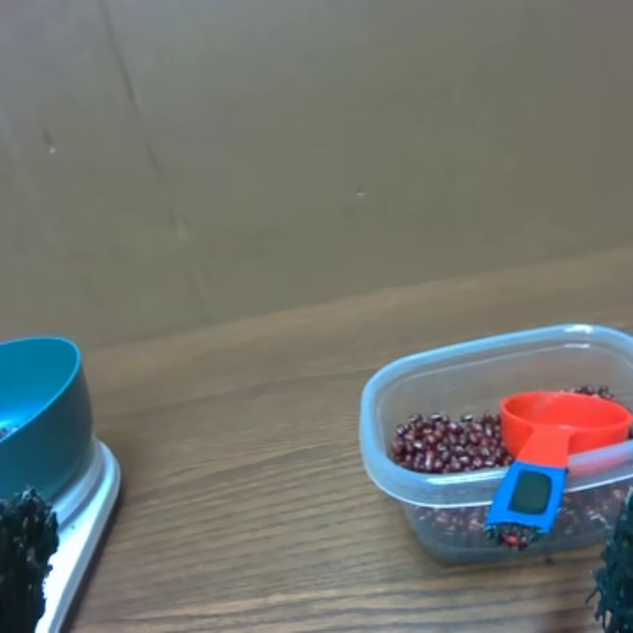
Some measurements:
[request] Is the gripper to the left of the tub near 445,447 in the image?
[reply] yes
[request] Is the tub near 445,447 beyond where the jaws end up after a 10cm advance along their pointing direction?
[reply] yes
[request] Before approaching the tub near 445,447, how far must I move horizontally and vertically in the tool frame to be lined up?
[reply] right: 6.1cm / down: 13.6cm
